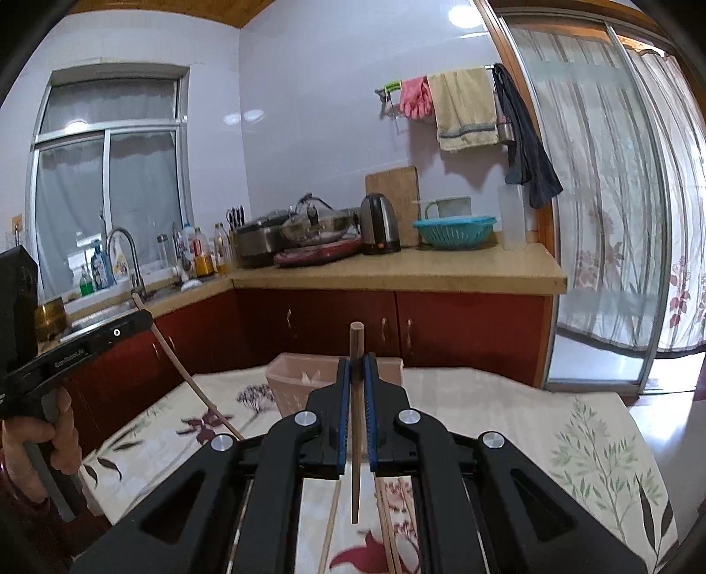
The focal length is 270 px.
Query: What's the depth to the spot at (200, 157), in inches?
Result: 53.2 inches
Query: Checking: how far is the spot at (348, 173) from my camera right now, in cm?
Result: 124.5 centimeters
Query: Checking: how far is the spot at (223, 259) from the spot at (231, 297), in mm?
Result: 279 millimeters
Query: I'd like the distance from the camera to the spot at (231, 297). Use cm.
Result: 105.3 centimeters
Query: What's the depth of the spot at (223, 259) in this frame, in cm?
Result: 121.4 centimeters
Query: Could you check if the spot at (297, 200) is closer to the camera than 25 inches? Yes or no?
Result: no
